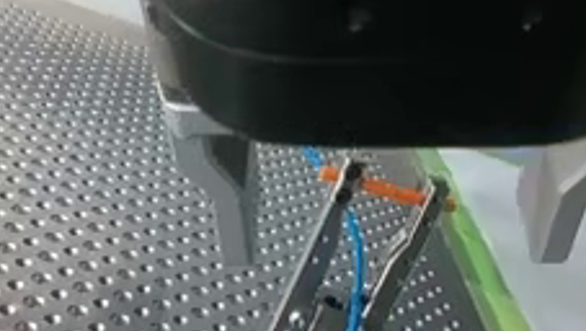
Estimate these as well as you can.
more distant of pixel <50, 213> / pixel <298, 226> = pixel <298, 226>
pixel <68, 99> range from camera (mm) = 597
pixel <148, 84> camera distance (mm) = 688
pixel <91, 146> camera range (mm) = 542
